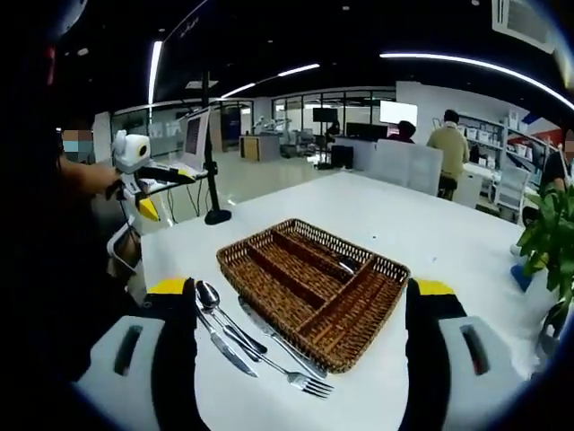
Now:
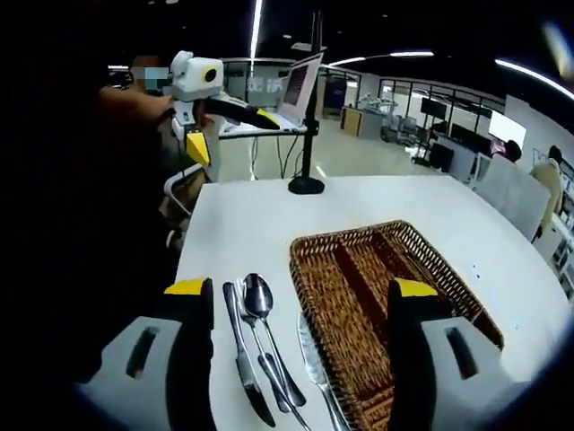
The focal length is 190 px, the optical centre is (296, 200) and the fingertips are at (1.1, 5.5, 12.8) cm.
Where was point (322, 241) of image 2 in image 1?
[237, 248]
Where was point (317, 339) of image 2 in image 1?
[256, 308]
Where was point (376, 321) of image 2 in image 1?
[290, 286]
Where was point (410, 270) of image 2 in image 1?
[307, 250]
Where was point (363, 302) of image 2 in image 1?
[277, 277]
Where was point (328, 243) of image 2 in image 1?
[242, 249]
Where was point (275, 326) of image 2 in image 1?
[226, 309]
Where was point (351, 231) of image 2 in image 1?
[254, 236]
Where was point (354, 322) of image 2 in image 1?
[275, 290]
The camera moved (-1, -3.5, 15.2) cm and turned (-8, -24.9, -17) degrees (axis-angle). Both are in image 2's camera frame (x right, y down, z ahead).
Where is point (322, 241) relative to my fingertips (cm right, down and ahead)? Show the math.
Match in image 1: (237, 248)
Lens distortion: small
With the camera's turn undone = (237, 248) rotated by (8, 24.9, 17) degrees = (314, 213)
Disparity in y = 213 − 241 = -28 px
Pixels from centre = 213 − 200 = 13 px
Depth = (focal length × move down − pixels from centre × move ahead) / disparity = (190 × (-3.5) − 13 × 15.2) / (-28) = (-665 − 197.6) / (-28) = -862.6 / (-28) = 30.8 cm
Right of the camera ≈ 4.3 cm
Down from the camera ≈ 6.9 cm
Offset = (right, down, depth) − fingertips = (4.3, 6.9, 30.8) − (1.1, 5.5, 12.8) = (3.2, 1.4, 18.0) cm
Would the fingertips close on that exact spot? no
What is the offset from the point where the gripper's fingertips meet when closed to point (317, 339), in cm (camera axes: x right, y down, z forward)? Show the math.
Match in image 1: (256, 308)
Lens distortion: too large to triangulate
Depth ≈ 18.7 cm
Right of the camera ≈ 2.6 cm
Down from the camera ≈ 17.2 cm
Offset = (right, down, depth) − fingertips = (2.6, 17.2, 18.7) − (1.1, 5.5, 12.8) = (1.5, 11.7, 5.9) cm
Would the fingertips close on that exact spot? no
